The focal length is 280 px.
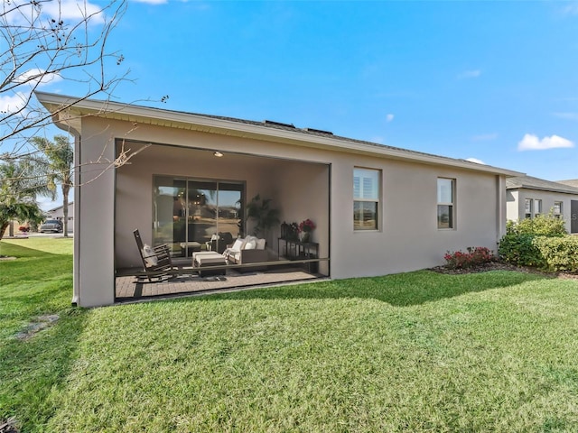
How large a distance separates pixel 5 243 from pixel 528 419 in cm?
2215

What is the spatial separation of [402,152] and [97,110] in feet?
21.6

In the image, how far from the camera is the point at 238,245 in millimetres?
7707

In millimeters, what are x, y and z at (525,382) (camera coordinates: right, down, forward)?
(2268, 1600, 2648)

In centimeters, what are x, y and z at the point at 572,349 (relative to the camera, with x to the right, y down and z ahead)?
(342, 161, 333)

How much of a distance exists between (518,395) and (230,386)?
8.55 feet

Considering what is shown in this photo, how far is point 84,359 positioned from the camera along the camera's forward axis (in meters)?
2.97

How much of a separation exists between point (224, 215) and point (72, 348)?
683 cm

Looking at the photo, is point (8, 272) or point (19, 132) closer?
point (19, 132)

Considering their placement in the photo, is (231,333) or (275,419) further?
(231,333)

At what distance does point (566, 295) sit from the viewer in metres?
5.54

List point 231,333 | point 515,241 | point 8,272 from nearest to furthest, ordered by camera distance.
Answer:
1. point 231,333
2. point 8,272
3. point 515,241

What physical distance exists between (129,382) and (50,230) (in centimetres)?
3668

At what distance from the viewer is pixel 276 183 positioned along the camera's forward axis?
9820 millimetres

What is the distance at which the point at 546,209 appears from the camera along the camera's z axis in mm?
16531

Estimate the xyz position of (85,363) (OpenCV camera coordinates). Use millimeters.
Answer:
(-2145, 1546, 2904)

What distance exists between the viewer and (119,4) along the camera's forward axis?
2.11 metres

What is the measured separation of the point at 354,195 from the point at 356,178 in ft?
1.50

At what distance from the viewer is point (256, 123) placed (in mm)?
7707

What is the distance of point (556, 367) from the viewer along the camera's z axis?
2938mm

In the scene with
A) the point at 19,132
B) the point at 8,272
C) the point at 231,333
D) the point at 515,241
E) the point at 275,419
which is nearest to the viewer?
the point at 19,132

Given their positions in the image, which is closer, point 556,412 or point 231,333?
point 556,412

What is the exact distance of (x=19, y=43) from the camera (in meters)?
1.87
